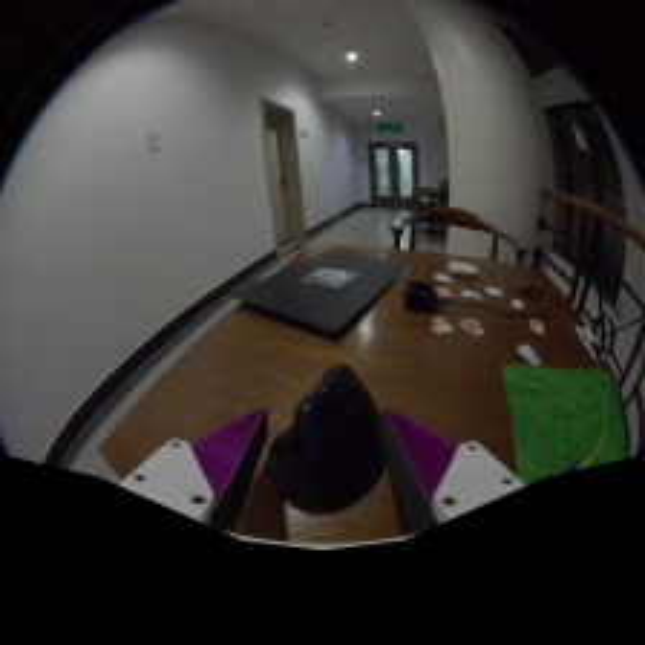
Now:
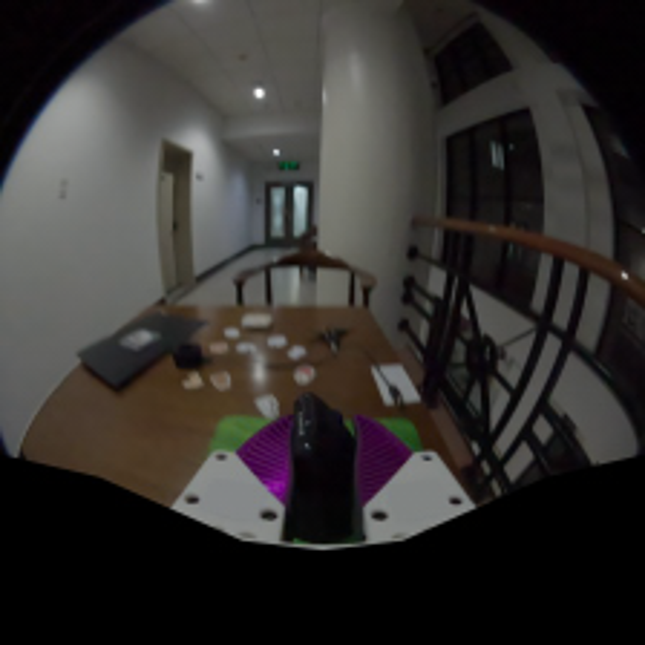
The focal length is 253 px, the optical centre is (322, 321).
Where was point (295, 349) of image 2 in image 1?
[514, 300]
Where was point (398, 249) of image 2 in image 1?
[530, 218]
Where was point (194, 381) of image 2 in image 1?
[442, 326]
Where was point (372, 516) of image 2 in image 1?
on the gripper
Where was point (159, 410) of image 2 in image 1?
[421, 359]
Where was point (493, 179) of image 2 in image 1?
[582, 162]
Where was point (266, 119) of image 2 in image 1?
[362, 81]
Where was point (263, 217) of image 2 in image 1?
[368, 176]
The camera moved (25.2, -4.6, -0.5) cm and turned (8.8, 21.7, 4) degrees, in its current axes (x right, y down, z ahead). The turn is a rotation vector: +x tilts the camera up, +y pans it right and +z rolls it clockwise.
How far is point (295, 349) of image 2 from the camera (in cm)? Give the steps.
Same point in image 1: (514, 300)
Lens distortion: too large to triangulate
Depth by eye ≈ 49.1 cm
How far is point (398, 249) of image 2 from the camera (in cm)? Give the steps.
Same point in image 1: (530, 218)
Lens distortion: too large to triangulate
Depth by eye ≈ 141.8 cm
